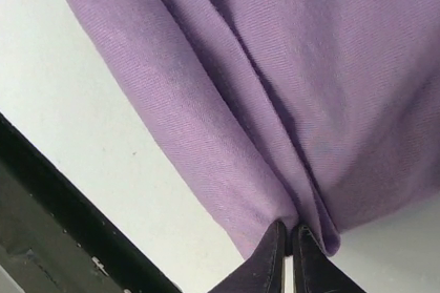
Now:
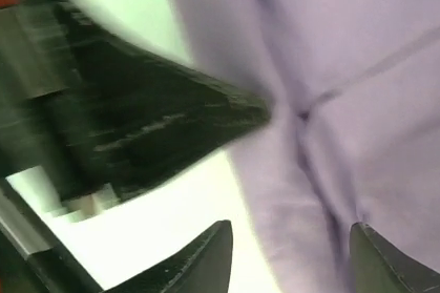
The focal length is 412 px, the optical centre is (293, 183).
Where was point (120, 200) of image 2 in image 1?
moved
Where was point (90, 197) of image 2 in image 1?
out of view
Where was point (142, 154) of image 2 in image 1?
moved
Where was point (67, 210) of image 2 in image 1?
moved
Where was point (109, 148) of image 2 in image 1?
out of view
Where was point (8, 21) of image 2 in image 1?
out of view
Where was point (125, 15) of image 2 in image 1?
out of view
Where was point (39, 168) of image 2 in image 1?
out of view
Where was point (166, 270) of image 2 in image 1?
on the gripper
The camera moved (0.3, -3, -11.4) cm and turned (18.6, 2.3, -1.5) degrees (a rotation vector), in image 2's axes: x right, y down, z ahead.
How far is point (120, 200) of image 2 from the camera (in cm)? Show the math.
Same point in image 1: it moved, so can't triangulate
Depth ≈ 17.1 cm
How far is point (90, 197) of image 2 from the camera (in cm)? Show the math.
Same point in image 1: out of view, so can't triangulate
Depth ≈ 15.8 cm
